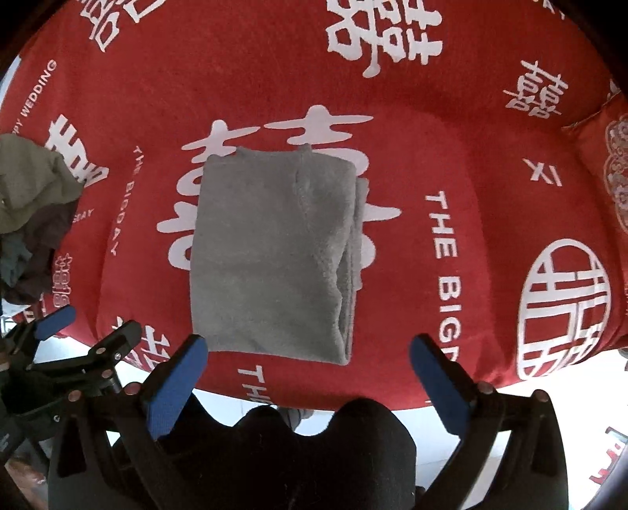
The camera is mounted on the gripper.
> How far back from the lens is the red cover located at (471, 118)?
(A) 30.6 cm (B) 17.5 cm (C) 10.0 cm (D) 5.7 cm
(A)
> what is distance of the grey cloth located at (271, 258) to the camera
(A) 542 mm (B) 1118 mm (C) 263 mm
(C)
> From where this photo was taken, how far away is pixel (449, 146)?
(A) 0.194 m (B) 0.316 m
(B)
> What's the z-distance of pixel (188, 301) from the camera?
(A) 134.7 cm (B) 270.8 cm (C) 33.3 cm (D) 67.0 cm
(C)
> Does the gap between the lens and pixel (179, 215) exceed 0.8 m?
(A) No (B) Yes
(A)
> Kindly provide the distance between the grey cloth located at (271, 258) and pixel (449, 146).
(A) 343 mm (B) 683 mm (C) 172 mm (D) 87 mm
(A)
